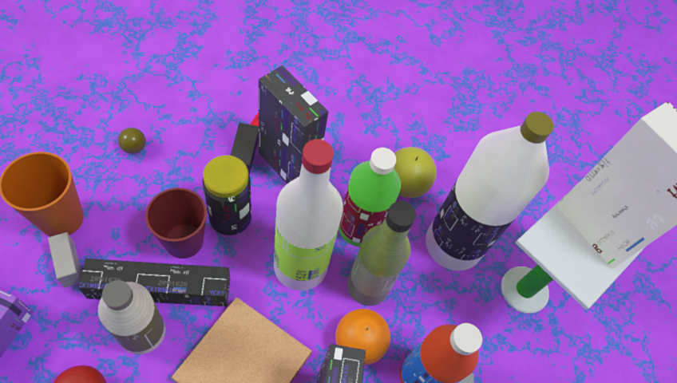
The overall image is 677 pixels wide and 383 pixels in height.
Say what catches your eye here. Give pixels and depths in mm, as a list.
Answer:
- bottle [443,356]: 635 mm
- block [65,259]: 767 mm

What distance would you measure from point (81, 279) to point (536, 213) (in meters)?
0.664

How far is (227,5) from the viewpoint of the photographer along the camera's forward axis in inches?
41.61

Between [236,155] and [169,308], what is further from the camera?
[236,155]

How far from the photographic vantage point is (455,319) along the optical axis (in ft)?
2.710

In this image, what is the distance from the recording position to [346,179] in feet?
2.999

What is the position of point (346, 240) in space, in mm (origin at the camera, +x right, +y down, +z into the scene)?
(11, 72, 862)

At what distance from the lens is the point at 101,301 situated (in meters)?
0.667

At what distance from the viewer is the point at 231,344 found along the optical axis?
75.3 cm

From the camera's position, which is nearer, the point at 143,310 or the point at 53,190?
the point at 143,310

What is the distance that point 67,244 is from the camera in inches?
30.57

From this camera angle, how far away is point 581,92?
41.51 inches

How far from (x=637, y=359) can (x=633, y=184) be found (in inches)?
15.04

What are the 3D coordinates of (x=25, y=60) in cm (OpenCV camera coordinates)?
(-50.3, -21.1, 95.2)

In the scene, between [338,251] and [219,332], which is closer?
[219,332]

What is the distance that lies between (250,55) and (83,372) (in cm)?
56.6

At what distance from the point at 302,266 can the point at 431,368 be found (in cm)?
19.8

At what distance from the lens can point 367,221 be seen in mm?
786
